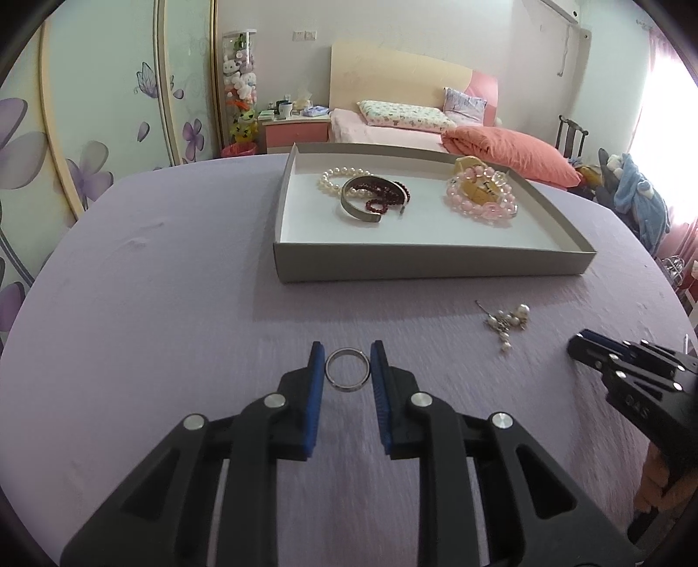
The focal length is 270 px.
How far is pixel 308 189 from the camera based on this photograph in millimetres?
276

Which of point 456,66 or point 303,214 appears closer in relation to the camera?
point 303,214

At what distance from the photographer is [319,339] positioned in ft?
0.518

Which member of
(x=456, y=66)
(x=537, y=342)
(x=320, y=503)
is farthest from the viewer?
(x=456, y=66)

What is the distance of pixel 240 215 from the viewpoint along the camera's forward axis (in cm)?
24.1

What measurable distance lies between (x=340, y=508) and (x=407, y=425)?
0.239 feet

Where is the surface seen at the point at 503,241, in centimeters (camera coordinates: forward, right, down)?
(24.5, 16.3, -4.5)

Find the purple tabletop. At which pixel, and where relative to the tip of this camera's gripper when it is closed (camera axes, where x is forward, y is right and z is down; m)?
(174, 284), offset (0.046, -0.135, -0.035)

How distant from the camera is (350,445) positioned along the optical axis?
0.116 meters

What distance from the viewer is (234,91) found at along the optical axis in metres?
1.407

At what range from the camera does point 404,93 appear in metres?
1.695

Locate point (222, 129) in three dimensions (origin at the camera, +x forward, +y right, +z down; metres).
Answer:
(1.683, -0.992, -1.219)

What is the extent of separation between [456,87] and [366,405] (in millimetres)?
2468

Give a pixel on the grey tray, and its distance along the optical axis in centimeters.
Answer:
(431, 261), 18.1 centimeters

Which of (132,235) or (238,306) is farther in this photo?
(132,235)

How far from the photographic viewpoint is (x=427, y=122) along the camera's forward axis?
4.955 ft

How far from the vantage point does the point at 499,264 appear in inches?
7.54

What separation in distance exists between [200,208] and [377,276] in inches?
8.03

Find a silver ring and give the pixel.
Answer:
(347, 374)

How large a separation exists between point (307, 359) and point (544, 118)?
130.40 inches
